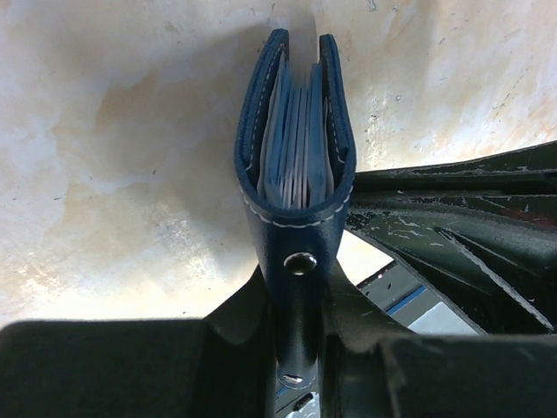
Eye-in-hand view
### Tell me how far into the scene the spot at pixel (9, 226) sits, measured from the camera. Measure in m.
0.109 metres from the camera.

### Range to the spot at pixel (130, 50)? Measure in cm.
Around 9.8 centimetres.

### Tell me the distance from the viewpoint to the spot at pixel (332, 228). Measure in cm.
About 7.2 centimetres from the camera.

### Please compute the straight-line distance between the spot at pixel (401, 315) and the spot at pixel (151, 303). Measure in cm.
About 23.5 centimetres, straight-line.

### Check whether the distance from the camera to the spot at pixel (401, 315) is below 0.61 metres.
yes

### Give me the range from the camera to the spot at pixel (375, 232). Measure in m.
It's roughly 0.129 metres from the lens.

